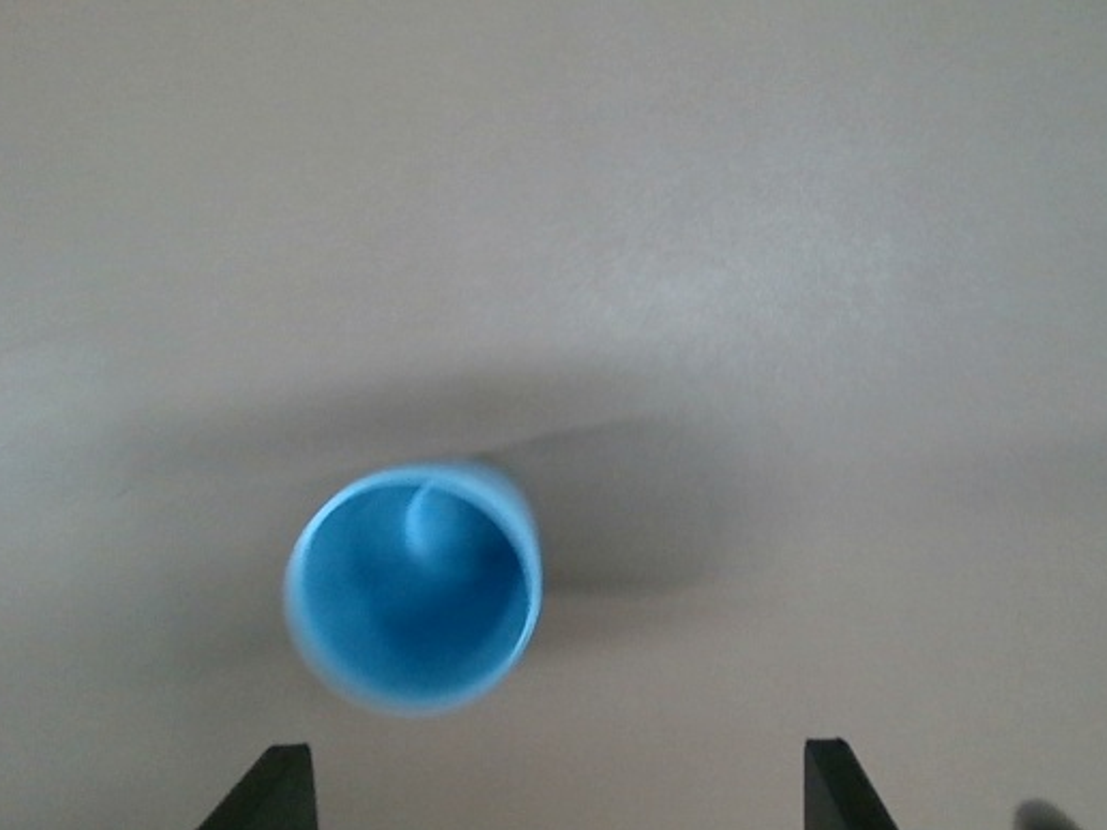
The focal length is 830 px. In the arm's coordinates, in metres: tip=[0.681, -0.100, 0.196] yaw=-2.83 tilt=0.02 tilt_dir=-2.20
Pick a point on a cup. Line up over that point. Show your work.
Cup: at (415, 588)
Spot straight below the gripper: (578, 550)
Offset right in the picture ~ -0.065 m
Offset up in the picture ~ -0.012 m
Picture right, in the arm's axes = (cos(yaw), sin(yaw)) = (cos(-2.83), sin(-2.83)) = (-0.952, -0.307)
Picture up, in the arm's axes = (-sin(yaw), cos(yaw)) = (0.307, -0.952)
Move = offset right * picture right + offset up * picture up = -0.065 * (-0.952, -0.307) + (-0.012) * (0.307, -0.952) = (0.058, 0.031) m
New position = tip + move = (0.681, -0.100) + (0.058, 0.031) = (0.739, -0.069) m
Length of the move = sqrt(0.058**2 + 0.031**2) = 0.066 m
Already lined up (within 0.02 m)? 0.066 >= 0.02, so no
